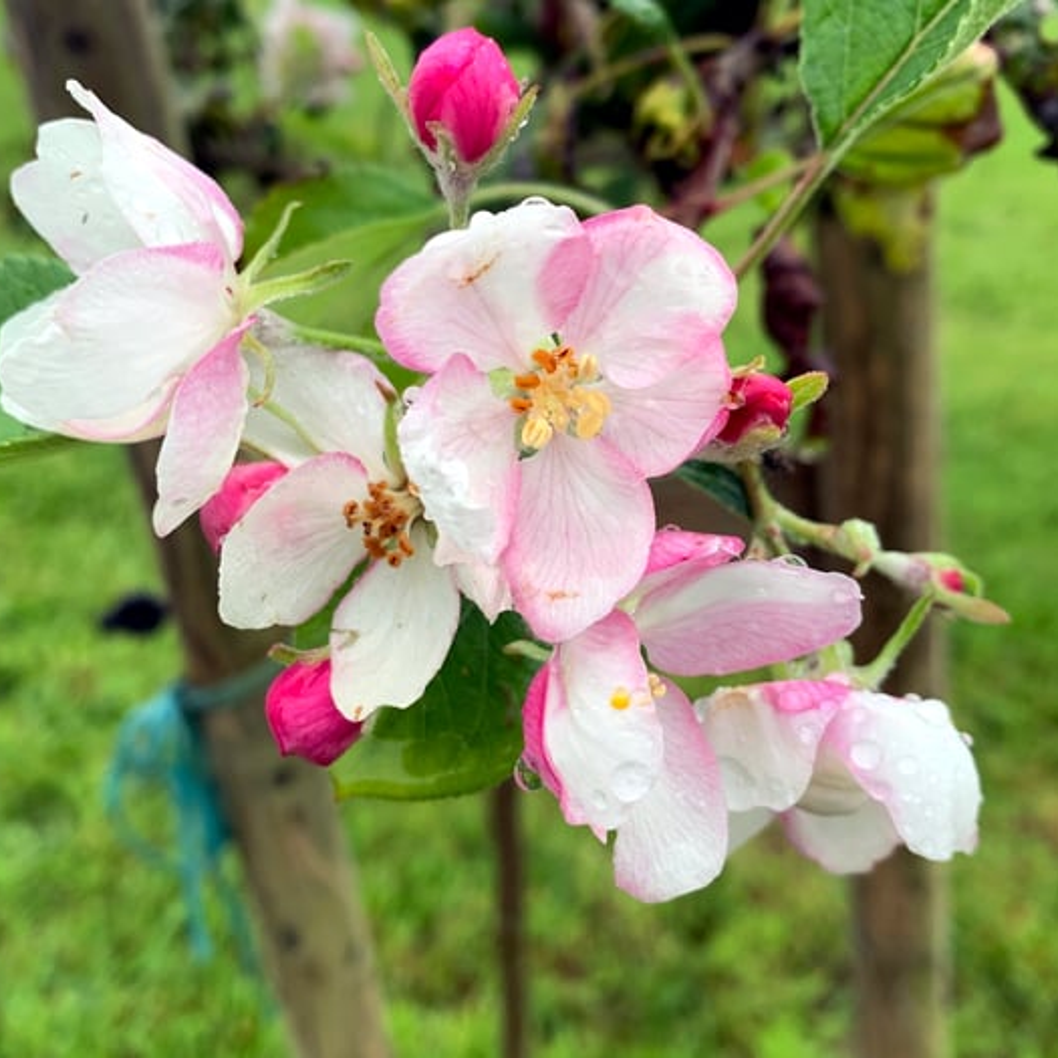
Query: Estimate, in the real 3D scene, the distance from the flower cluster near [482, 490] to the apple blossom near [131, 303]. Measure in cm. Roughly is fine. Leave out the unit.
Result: 4
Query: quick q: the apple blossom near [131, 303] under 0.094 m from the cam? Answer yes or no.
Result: no
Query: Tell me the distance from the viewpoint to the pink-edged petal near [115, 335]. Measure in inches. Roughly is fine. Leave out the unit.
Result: 9
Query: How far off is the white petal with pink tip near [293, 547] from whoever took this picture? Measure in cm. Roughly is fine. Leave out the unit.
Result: 25
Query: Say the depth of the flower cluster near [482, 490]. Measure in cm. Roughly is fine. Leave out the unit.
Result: 23
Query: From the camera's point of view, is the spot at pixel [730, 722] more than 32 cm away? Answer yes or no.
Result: no
